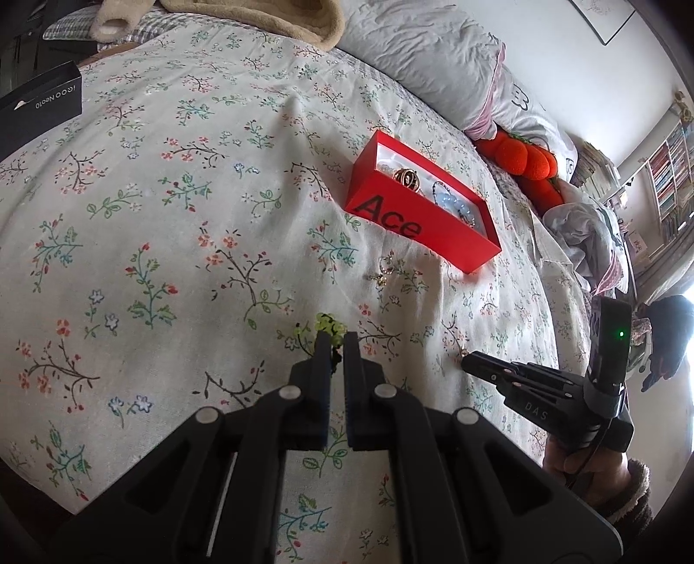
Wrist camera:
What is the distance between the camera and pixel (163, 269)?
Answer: 0.14 metres
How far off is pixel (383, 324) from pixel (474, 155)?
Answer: 0.60 metres
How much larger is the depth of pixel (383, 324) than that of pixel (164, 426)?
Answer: 0.11 metres
